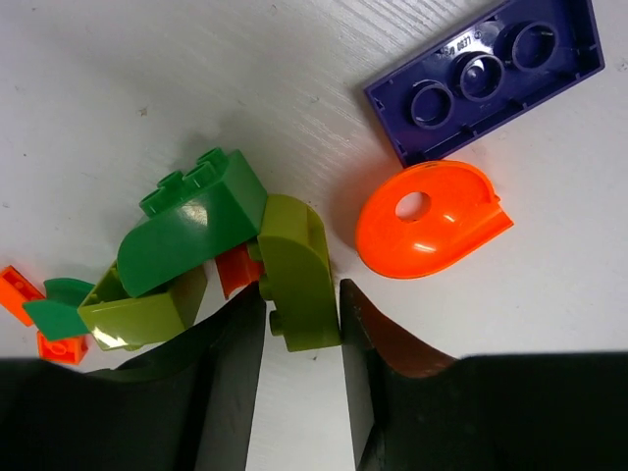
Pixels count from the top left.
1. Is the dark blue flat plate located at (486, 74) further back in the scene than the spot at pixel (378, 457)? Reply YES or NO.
YES
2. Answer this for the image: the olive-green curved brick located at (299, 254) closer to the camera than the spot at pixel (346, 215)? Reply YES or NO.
YES
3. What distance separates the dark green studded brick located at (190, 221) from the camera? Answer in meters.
The depth is 0.111 meters.
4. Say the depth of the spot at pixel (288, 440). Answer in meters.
Roughly 0.208 meters from the viewpoint.
